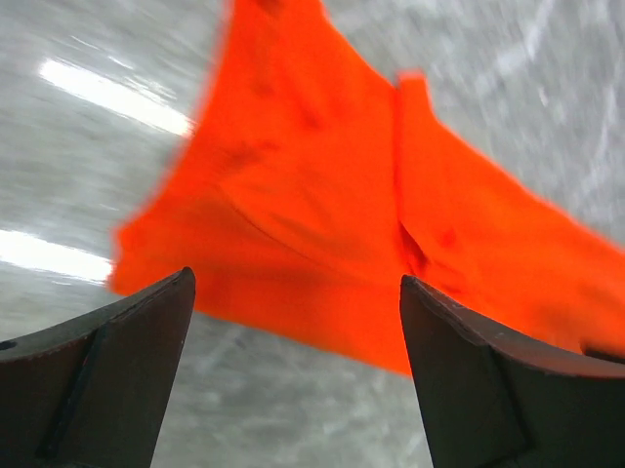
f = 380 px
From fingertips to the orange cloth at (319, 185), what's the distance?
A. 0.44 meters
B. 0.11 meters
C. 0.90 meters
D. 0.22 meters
B.
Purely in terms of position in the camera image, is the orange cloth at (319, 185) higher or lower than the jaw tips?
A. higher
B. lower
A.
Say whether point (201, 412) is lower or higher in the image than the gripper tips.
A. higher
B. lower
B.
